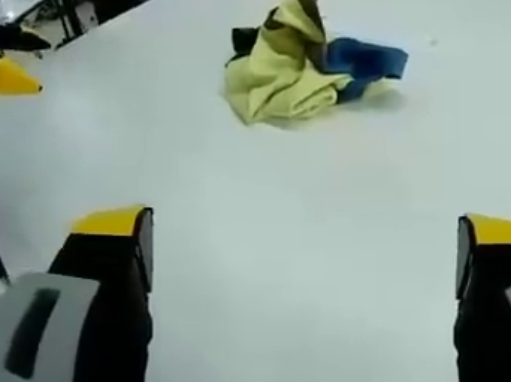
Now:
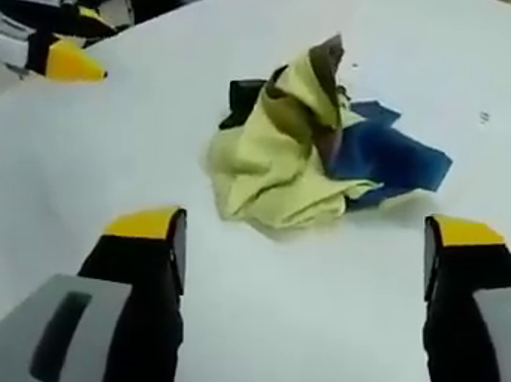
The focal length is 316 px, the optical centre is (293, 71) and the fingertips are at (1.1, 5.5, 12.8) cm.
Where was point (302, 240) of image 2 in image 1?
[307, 128]
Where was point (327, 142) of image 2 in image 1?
[317, 51]
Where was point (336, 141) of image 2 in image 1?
[324, 50]
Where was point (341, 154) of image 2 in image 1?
[328, 58]
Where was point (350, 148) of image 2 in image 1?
[334, 56]
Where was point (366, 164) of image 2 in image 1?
[347, 64]
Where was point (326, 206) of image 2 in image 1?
[323, 94]
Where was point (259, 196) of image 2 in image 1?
[271, 98]
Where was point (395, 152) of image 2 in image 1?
[366, 55]
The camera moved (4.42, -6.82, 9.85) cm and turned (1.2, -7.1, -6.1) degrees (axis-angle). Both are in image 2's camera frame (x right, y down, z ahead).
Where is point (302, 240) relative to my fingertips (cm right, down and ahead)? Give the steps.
In image 1: (307, 128)
Lens distortion: too large to triangulate
Depth by eye ≈ 23.1 cm
Right of the camera ≈ 0.7 cm
Down from the camera ≈ 13.8 cm
Offset = (right, down, depth) - fingertips = (0.7, 13.8, 23.1) - (1.1, 5.5, 12.8) = (-0.4, 8.3, 10.3) cm
Is that point where the fingertips would close? no
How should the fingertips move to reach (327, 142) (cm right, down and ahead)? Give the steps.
In image 1: (317, 51)
Lens distortion: small
Corrected for the turn = (317, 51) rotated by (-1.2, 7.1, 6.1) degrees = (359, 62)
Disparity in y = 62 - 142 = -80 px
Pixels from centre = 62 - 71 = -9 px
Depth = (focal length × move down - pixels from centre × move ahead) / disparity = (316 × (-6.82) - (-9) × 9.85) / (-80) = (-2155.12 - (-88.65)) / (-80) = -2066.47 / (-80) = 25.8 cm
Right of the camera ≈ 2.9 cm
Down from the camera ≈ 6.0 cm
Offset = (right, down, depth) - fingertips = (2.9, 6.0, 25.8) - (1.1, 5.5, 12.8) = (1.8, 0.5, 13.0) cm
Is that point where the fingertips would close? no
